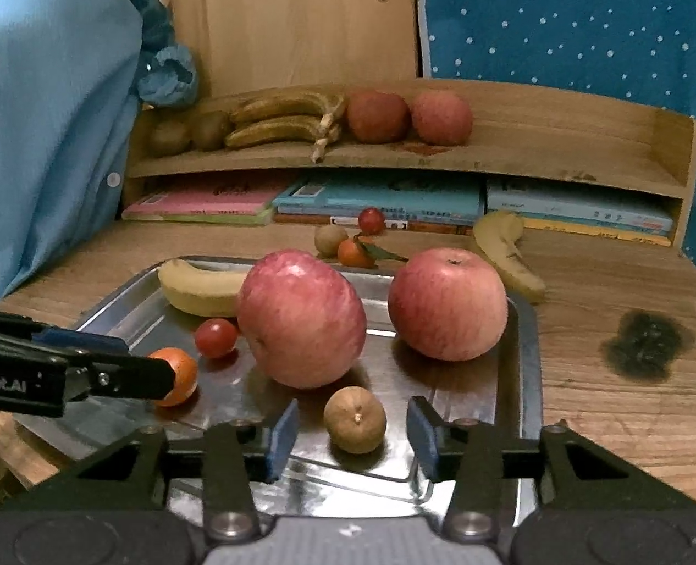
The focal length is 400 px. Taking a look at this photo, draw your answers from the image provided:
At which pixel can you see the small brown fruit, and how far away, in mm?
[354, 419], 163 mm

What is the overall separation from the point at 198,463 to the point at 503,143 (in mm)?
423

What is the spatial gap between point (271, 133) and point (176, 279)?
25.9 centimetres

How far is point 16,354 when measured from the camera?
0.098 m

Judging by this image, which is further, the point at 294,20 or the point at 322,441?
the point at 294,20

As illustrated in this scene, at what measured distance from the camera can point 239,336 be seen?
25.3 cm

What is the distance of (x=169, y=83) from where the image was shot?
1.527 feet

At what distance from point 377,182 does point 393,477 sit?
34.1cm

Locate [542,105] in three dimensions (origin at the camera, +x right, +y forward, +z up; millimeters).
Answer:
(221, 398, 206)

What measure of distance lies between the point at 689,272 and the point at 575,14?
0.311 m

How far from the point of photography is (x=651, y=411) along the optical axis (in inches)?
6.45

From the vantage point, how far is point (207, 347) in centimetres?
22.6

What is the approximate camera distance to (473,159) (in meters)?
0.363

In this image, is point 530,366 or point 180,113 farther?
point 180,113

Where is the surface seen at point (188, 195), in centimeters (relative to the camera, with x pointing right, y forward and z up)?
(-20.3, 48.7, 11.3)

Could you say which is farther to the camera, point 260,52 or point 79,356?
point 260,52

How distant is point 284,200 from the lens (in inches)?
16.45

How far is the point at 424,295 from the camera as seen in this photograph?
0.201m
